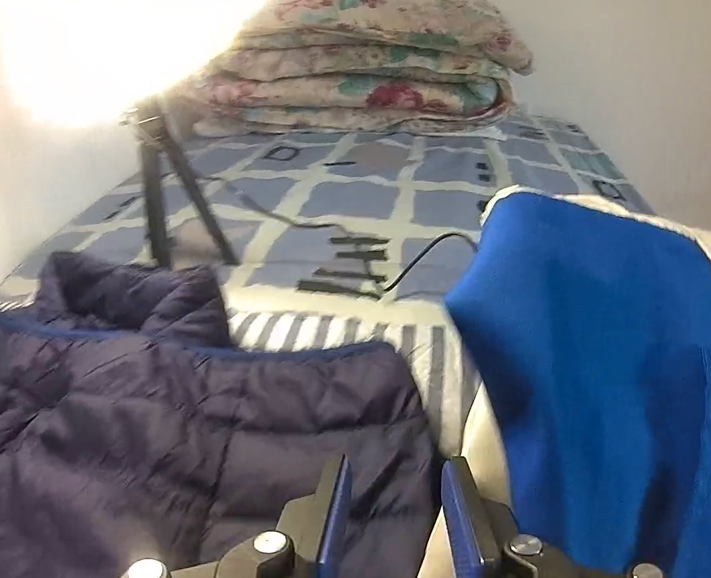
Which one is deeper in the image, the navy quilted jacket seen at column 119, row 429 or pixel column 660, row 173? I think pixel column 660, row 173.
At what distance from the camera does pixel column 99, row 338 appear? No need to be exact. It's about 280 mm away.
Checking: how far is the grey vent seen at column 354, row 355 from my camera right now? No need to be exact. I can't find the grey vent in this picture.
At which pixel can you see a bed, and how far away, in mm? column 360, row 187, 579 mm
